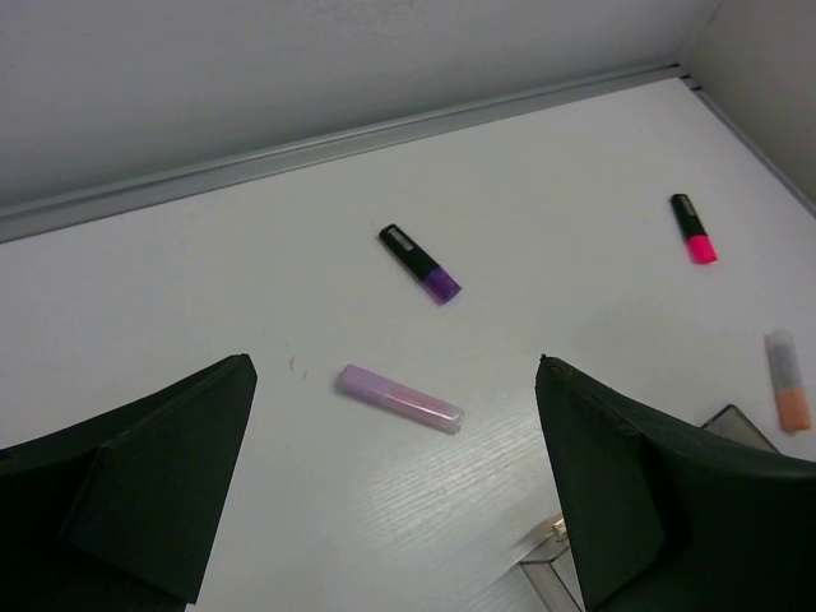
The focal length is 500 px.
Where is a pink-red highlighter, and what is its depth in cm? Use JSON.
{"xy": [698, 242], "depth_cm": 62.3}
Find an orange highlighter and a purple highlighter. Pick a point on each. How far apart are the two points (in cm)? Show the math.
Orange highlighter: pixel (786, 375), depth ≈ 55.5 cm
Purple highlighter: pixel (421, 264), depth ≈ 52.3 cm
Offset in the image plane ≈ 42.8 cm
Depth offset = 55.5 - 52.3 = 3.2 cm
Straight-line distance = √(offset in the image plane² + depth offset²) = √(42.8² + 3.2²) = 42.9 cm
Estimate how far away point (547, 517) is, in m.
0.440
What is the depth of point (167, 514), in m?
0.100
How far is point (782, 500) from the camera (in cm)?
5.0
